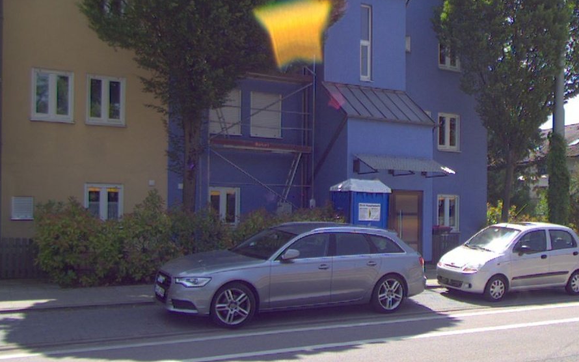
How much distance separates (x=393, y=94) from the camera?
19.5 meters

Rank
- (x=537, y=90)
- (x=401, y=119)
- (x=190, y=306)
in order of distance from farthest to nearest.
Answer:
1. (x=537, y=90)
2. (x=401, y=119)
3. (x=190, y=306)

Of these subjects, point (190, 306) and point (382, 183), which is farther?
point (382, 183)

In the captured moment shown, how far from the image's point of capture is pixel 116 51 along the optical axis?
687 inches

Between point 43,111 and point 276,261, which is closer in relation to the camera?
point 276,261

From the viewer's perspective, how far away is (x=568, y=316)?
954cm

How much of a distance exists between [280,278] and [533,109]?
12944mm

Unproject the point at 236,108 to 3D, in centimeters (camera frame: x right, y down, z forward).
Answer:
(-147, -199, 1878)

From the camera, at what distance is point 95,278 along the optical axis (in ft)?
43.7

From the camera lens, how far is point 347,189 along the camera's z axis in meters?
15.1

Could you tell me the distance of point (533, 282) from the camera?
1292cm

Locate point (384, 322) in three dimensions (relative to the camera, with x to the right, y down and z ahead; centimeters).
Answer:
(147, 209, 970)

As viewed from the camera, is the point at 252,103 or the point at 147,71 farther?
the point at 252,103

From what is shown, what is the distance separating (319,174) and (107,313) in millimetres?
9190

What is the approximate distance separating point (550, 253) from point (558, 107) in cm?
758

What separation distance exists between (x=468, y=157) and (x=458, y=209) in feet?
5.93

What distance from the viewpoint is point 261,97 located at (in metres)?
19.2

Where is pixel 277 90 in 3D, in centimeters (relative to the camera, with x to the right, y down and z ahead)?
(-31, -260, 1936)

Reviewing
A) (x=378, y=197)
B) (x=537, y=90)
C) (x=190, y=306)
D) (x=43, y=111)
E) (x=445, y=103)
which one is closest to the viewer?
(x=190, y=306)

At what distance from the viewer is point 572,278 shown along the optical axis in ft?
44.2

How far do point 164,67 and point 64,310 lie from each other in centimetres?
653

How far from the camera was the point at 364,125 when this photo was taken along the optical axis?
57.7 feet

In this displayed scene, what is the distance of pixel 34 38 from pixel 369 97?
29.2 ft
